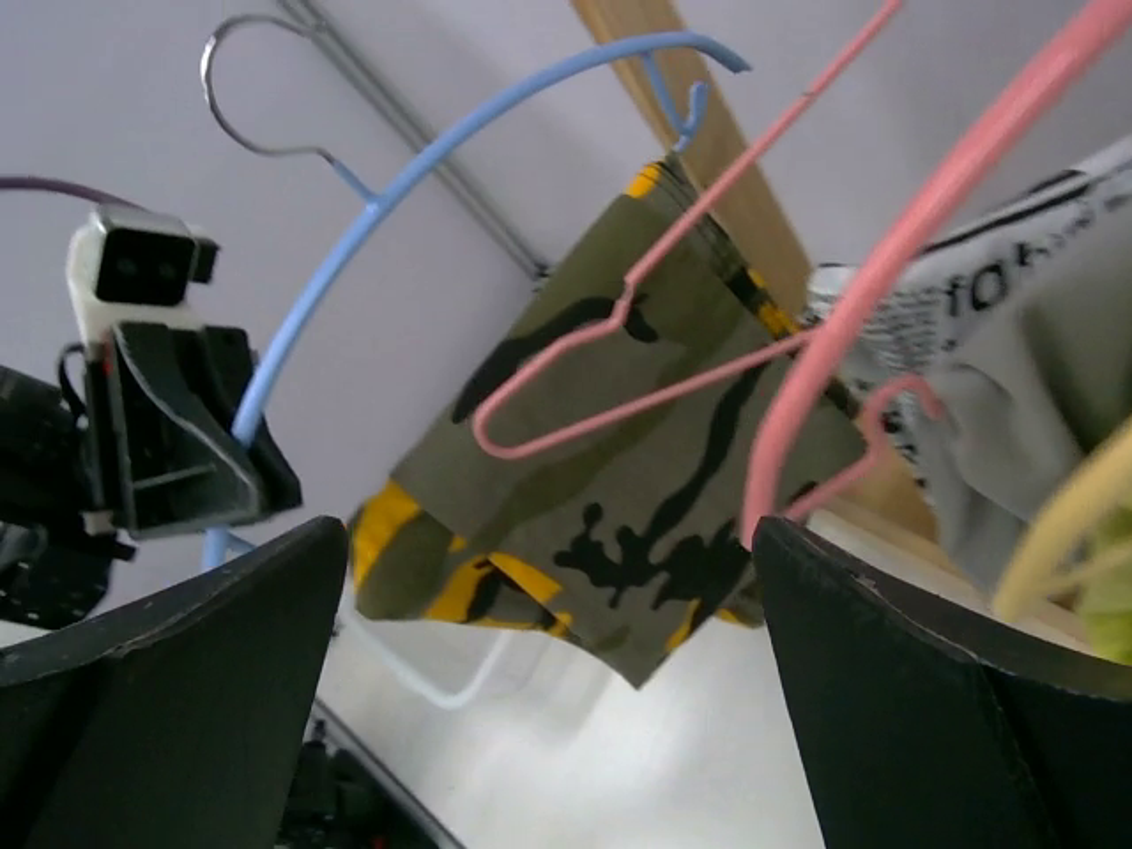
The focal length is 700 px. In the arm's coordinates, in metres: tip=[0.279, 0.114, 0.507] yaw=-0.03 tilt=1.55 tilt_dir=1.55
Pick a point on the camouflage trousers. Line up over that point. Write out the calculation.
Camouflage trousers: pixel (598, 543)
Going straight down, the gripper lands at: (926, 830)
Gap right in the image ≈ -0.095 m
Gap up in the image ≈ 0.117 m
Image right, in the arm's axes = (cos(yaw), sin(yaw)) = (cos(-0.03), sin(-0.03)) = (1.000, -0.030)
Image up, in the arm's axes = (-sin(yaw), cos(yaw)) = (0.030, 1.000)
Move = gap right * image right + gap up * image up = -0.095 * (1.000, -0.030) + 0.117 * (0.030, 1.000) = (-0.091, 0.120) m
Target = tip + move = (0.279, 0.114) + (-0.091, 0.120) = (0.188, 0.234) m
Length of the move = sqrt((-0.091)^2 + 0.120^2) = 0.151 m
Lined up before the move (within 0.02 m)? 0.151 >= 0.02, so no
